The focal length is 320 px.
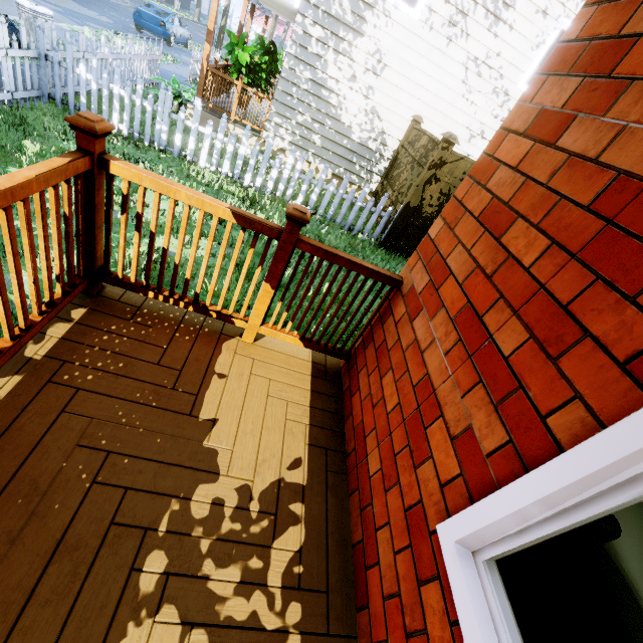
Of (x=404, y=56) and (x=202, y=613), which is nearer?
(x=202, y=613)

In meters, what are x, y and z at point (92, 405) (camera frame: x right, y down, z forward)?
(-1.18, 0.43, 1.66)

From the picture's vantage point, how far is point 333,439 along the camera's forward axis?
2.12 meters

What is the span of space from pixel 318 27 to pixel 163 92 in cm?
420

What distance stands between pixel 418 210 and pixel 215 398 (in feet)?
20.9

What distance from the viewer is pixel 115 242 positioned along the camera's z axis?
3.81 meters

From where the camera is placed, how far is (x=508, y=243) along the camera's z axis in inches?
52.9

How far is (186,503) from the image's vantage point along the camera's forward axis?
152cm

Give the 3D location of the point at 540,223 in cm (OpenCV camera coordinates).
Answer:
(83, -37, 122)

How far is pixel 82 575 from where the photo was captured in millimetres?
1212

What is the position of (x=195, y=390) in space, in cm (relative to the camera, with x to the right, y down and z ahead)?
(-77, 42, 197)

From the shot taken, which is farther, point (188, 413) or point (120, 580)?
point (188, 413)

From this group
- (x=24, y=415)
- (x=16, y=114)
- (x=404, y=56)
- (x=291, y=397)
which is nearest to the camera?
(x=24, y=415)

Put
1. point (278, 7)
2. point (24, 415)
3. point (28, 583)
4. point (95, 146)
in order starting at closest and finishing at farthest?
point (28, 583), point (24, 415), point (95, 146), point (278, 7)

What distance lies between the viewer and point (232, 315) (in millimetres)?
2314

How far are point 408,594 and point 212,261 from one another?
3859mm

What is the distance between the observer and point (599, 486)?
2.57 feet

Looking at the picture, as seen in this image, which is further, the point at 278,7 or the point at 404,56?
the point at 278,7

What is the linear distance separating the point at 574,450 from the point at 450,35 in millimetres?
9910

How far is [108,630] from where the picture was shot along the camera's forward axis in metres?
1.14

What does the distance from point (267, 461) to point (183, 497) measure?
464 mm

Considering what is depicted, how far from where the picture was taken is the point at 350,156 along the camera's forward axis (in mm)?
9070

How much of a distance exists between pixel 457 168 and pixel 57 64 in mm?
7407
